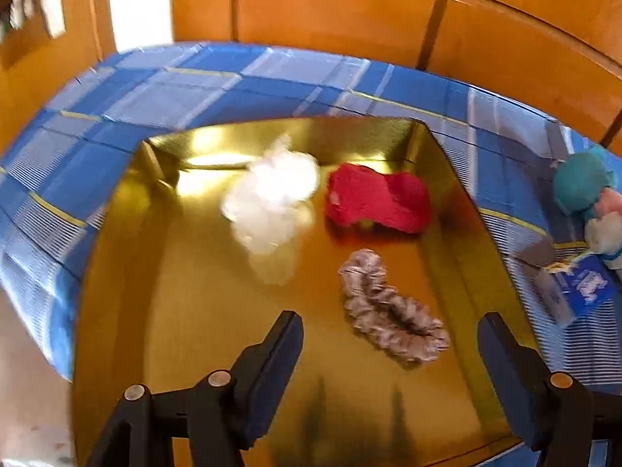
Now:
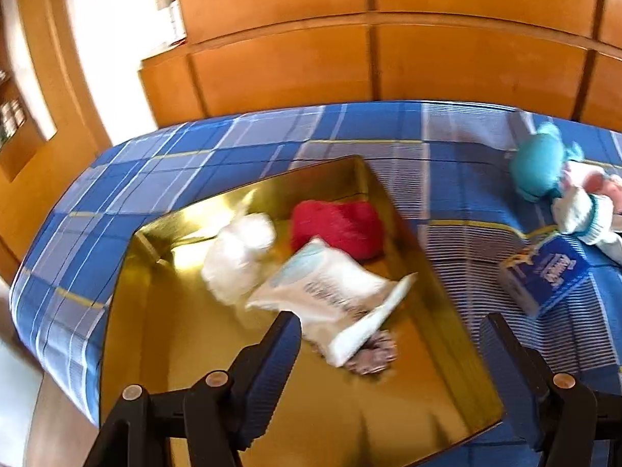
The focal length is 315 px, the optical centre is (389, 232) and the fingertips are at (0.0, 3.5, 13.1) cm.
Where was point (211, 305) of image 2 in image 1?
[225, 248]
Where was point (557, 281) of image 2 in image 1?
[589, 297]
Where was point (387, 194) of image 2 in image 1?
[452, 168]
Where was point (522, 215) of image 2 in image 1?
[553, 224]
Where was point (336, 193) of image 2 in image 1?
[384, 151]
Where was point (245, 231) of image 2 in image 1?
[285, 170]
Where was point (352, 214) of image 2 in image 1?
[398, 178]
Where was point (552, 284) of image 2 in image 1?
[585, 299]
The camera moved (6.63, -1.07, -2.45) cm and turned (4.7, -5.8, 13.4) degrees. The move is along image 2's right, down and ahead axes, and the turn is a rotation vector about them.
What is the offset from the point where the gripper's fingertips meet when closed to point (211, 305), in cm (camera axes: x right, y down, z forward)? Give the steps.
In image 1: (225, 248)
Lens distortion: too large to triangulate
Estimated depth ≈ 25.3 cm
Right of the camera ≈ -16.5 cm
Down from the camera ≈ 6.7 cm
Offset = (right, down, depth) − fingertips = (-16.5, 6.7, 25.3) − (0.0, 3.5, 13.1) = (-16.5, 3.2, 12.2) cm
Between the fingers? no
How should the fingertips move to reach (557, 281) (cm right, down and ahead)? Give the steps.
In image 1: (589, 297)
Lens distortion: too large to triangulate
Estimated depth ≈ 22.5 cm
Right of the camera ≈ 13.4 cm
Down from the camera ≈ 3.9 cm
Offset = (right, down, depth) − fingertips = (13.4, 3.9, 22.5) − (0.0, 3.5, 13.1) = (13.4, 0.4, 9.4) cm
Between the fingers? no
